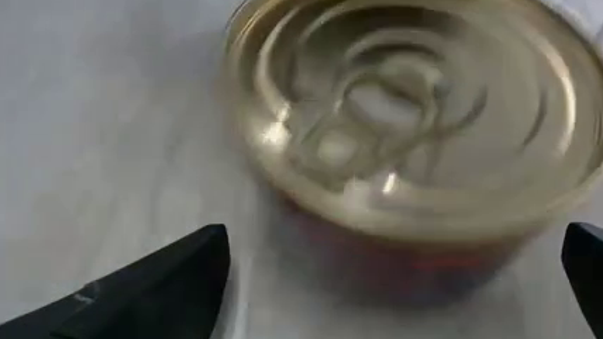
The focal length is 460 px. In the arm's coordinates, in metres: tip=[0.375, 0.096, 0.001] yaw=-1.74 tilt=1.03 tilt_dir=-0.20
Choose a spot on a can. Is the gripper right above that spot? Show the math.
Can: at (352, 73)
Spot straight below the gripper: (409, 250)
Offset right in the picture ≈ -0.015 m
Offset up in the picture ≈ 0.018 m
Picture right, in the arm's axes = (cos(yaw), sin(yaw)) = (cos(-1.74), sin(-1.74)) = (-0.168, -0.986)
Picture up, in the arm's axes = (-sin(yaw), cos(yaw)) = (0.986, -0.168)
Move = offset right × picture right + offset up × picture up = -0.015 × (-0.168, -0.986) + 0.018 × (0.986, -0.168) = (0.020, 0.012) m
Goal = tip + move = (0.375, 0.096) + (0.020, 0.012) = (0.395, 0.108) m
Distance to move = √(0.020² + 0.012²) = 0.023 m
Lined up (within 0.02 m)? 0.023 ≥ 0.02, so no
